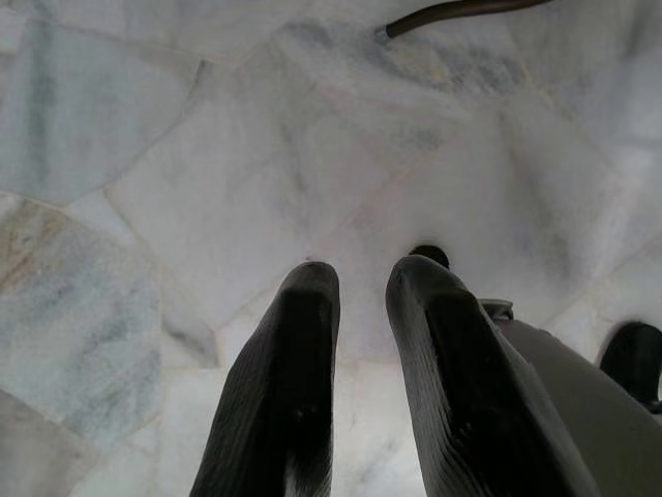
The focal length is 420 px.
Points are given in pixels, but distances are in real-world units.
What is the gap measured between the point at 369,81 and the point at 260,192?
253 millimetres

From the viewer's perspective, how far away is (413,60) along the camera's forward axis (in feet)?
2.222

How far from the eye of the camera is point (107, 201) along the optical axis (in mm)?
733

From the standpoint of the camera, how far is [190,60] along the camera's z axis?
719 millimetres

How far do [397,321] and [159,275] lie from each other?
2.297ft

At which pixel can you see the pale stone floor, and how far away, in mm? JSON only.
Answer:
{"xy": [156, 154], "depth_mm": 721}

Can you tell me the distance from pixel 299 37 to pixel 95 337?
2.029 feet

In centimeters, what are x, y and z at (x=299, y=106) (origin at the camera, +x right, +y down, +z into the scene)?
(-5.8, -23.1, 69.3)

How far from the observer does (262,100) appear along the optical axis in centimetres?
70.1

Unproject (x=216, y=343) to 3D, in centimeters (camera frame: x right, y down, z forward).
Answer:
(-19.6, 16.0, 70.3)

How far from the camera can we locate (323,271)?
94 millimetres

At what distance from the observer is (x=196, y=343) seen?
0.707 metres

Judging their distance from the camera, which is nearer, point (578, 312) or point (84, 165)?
point (578, 312)

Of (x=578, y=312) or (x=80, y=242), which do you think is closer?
(x=578, y=312)

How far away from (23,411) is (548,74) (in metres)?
1.056

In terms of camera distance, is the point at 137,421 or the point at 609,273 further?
the point at 137,421

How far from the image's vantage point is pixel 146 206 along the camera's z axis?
0.722 meters

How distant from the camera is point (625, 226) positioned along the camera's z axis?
63.6 centimetres
